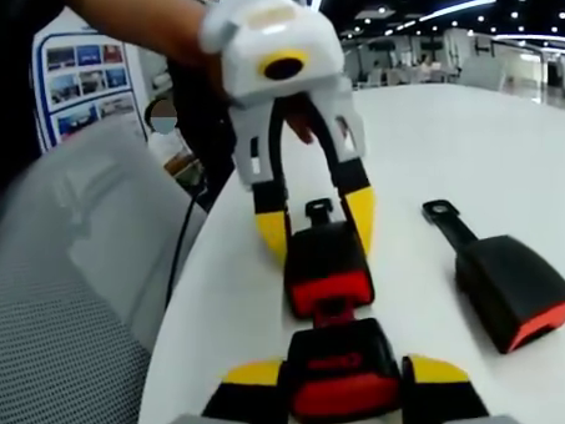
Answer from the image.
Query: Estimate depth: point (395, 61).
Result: That's 4549 millimetres.
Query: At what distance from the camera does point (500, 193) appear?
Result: Its depth is about 201 millimetres.
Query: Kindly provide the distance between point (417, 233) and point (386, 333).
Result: I get 96 millimetres.
